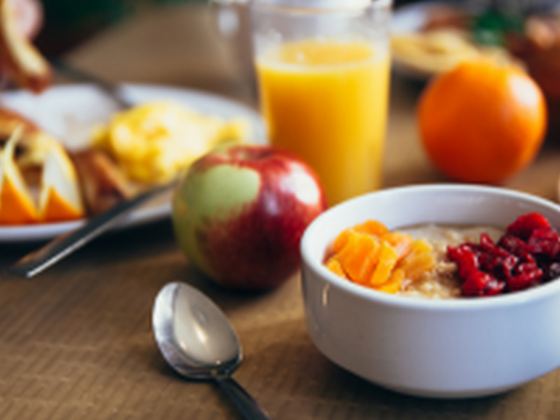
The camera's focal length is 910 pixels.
(1) The white ceramic bowl located at [447, 325] and the scrambled egg located at [164, 139]: which is further from the camera?
Solution: the scrambled egg
(2) Depth to point [262, 217], please.
Solution: approx. 44.7 centimeters
(3) How much is the distance from the red apple located at [245, 214] to the scrambled egg located at [164, 139]?
Solution: approx. 17.3 centimeters
(4) At what distance from the camera does the red apple appear?
Solution: approx. 44.6 centimeters
(5) Do you think point [170, 298] or point [325, 105] is closer to the camera?
Solution: point [170, 298]
(6) What's the distance from my viewpoint to point [105, 287]?
Solution: approx. 47.6 centimeters
